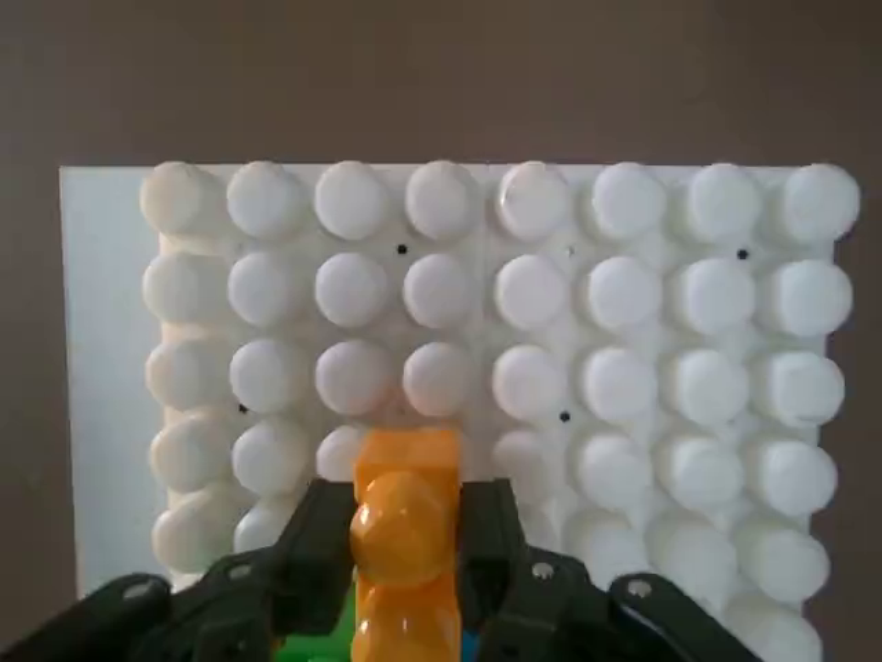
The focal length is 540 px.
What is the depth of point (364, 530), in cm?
11.7
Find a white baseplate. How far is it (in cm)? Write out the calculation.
Position in the image: (616, 327)
Opposite edges: (164, 404), (834, 414)
Span in pixels = √((834 - 164)² + (414 - 404)²) = 670 px
Physical span ≈ 23.7 cm
Depth = focal length × physical span / span in pixels = 540 × 23.7 / 670 = 19.1 cm
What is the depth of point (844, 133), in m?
0.207
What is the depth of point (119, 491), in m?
0.224
